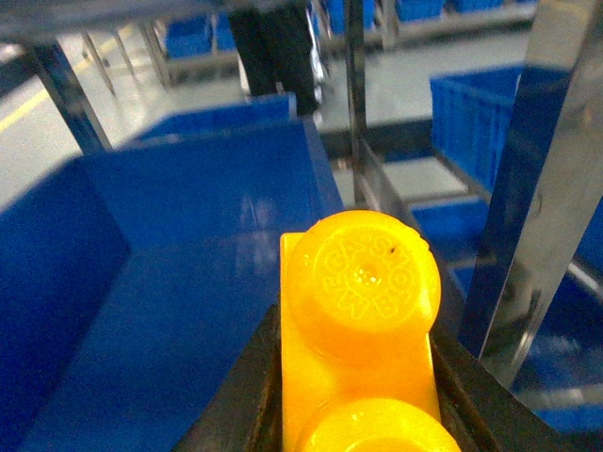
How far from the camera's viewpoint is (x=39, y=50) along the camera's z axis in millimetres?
776

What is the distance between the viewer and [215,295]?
0.510m

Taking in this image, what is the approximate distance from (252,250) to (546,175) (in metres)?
0.439

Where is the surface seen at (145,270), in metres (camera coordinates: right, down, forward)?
(-0.246, 0.055, 0.569)

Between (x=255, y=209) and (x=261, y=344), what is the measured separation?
53.7cm

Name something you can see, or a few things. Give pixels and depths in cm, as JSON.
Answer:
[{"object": "blue bin", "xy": [169, 282], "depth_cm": 54.1}]

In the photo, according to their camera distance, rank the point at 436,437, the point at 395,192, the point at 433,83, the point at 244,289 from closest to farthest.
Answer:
the point at 436,437 < the point at 244,289 < the point at 395,192 < the point at 433,83

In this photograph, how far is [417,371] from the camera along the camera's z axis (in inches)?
2.87

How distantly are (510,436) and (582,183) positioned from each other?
175 mm

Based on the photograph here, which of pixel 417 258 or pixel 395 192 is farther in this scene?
pixel 395 192

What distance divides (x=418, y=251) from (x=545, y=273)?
21.0 cm

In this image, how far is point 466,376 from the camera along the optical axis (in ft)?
0.234

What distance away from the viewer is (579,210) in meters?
0.201

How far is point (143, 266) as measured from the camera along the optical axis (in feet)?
1.898

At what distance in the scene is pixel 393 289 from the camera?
67mm

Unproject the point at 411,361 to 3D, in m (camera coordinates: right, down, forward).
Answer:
(0.020, 0.025, 0.073)

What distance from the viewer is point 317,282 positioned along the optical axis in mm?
67

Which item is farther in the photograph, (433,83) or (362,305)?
(433,83)
